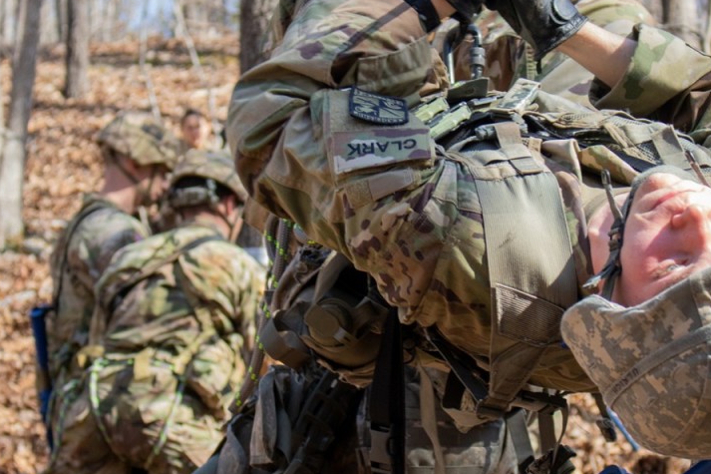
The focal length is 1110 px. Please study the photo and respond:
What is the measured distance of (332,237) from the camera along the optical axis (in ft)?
8.89

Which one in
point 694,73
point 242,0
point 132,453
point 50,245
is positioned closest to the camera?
point 694,73

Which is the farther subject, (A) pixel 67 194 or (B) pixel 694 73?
(A) pixel 67 194

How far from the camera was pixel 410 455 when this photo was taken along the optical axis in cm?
331

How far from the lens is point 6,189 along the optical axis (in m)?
13.8

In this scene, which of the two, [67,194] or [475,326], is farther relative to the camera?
[67,194]

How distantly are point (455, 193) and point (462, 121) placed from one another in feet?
1.12

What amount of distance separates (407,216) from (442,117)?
18.2 inches

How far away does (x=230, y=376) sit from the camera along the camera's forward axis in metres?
5.67

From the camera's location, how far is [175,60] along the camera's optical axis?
78.4 ft

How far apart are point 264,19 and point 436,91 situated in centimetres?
329

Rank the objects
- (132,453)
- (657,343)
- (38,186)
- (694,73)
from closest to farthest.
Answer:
(657,343) → (694,73) → (132,453) → (38,186)

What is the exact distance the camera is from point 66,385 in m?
5.89

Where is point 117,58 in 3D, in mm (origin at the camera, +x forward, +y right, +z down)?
(25196, -5315, -3990)

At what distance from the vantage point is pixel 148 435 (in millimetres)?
5445

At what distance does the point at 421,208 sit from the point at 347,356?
0.68 meters

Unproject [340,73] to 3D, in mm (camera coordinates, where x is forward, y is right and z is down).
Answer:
(2758, -36, -404)

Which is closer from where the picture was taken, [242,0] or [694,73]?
[694,73]

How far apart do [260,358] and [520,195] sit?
1.71m

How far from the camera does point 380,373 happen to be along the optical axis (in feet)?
9.71

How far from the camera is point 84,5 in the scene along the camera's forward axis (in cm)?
2112

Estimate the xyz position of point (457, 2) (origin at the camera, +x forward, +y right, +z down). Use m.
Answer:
(2.85, 0.26, -0.60)

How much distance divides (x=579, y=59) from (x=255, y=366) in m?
1.57
